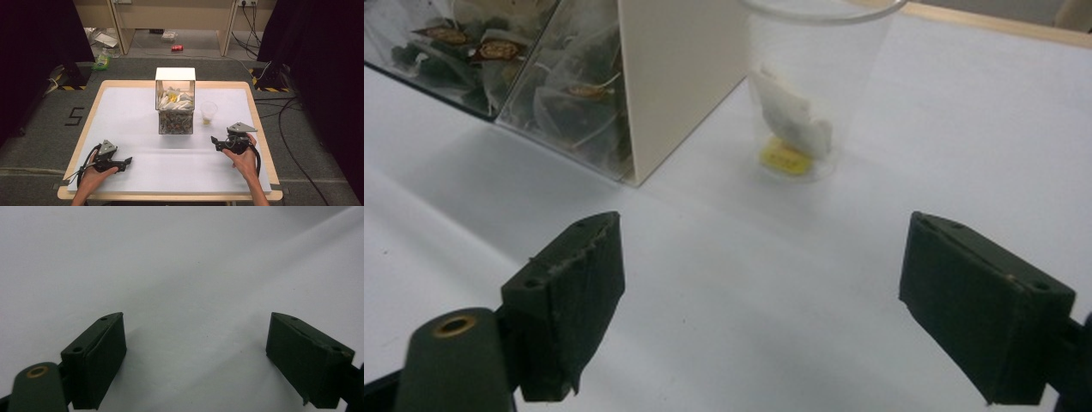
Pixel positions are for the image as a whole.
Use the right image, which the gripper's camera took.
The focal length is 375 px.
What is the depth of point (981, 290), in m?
0.071
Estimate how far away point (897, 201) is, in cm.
19.8
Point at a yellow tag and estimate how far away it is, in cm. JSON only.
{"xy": [785, 156], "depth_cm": 19.6}
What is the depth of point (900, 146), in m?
0.222
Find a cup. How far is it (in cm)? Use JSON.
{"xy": [811, 81], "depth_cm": 15.0}
